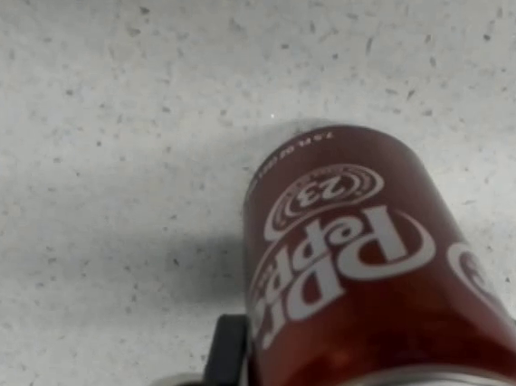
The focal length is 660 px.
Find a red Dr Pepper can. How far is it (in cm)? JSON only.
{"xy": [397, 376], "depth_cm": 11.6}
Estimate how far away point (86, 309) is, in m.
0.232
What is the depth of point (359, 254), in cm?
13.9
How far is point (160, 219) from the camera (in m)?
0.213
